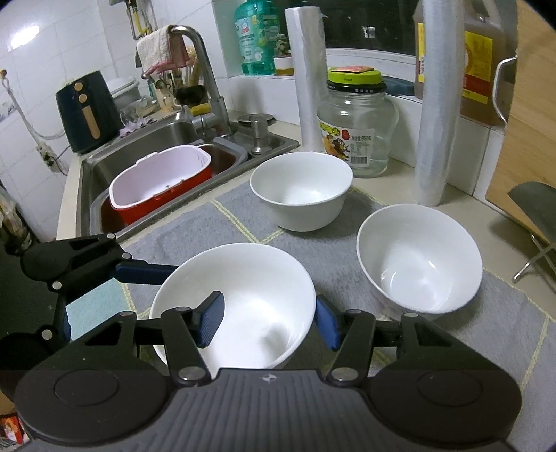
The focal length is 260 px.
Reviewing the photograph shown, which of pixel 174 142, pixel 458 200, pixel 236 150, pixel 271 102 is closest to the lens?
pixel 458 200

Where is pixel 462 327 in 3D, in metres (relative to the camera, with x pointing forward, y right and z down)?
(0.167, 0.165, 0.076)

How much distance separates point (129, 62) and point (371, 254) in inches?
68.60

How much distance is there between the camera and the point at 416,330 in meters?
0.077

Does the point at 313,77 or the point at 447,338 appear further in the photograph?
the point at 313,77

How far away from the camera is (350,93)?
272 mm

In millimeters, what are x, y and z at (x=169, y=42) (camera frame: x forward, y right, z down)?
(411, -215, -422)

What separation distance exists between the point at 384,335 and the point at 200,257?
0.135 m

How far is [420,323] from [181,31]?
0.610 metres

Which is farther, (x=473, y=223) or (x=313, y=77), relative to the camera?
(x=313, y=77)

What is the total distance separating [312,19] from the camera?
0.884 feet

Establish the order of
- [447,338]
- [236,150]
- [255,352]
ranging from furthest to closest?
[236,150] > [255,352] > [447,338]

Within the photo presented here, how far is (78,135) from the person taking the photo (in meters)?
0.715

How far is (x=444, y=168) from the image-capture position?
0.246 meters

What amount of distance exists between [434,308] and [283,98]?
0.512 meters

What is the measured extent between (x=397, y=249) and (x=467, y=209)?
0.516 ft

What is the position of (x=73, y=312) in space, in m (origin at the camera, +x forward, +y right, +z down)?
(0.241, -0.240, 0.090)

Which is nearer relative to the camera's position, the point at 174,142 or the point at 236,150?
the point at 236,150

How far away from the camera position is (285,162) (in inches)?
11.94

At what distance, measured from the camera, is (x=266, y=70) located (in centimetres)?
54.4

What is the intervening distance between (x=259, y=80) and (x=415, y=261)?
0.543 meters

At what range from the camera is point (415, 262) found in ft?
0.713

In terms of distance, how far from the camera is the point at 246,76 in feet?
1.980
